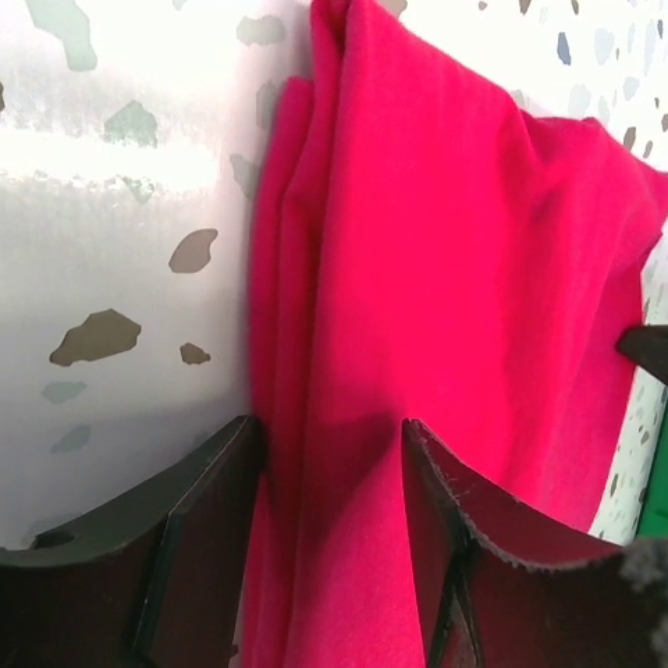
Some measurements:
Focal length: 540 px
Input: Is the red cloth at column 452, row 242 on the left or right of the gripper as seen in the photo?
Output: It's right for the red cloth at column 452, row 242.
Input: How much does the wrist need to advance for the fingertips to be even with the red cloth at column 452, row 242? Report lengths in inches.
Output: About 1.9 inches.
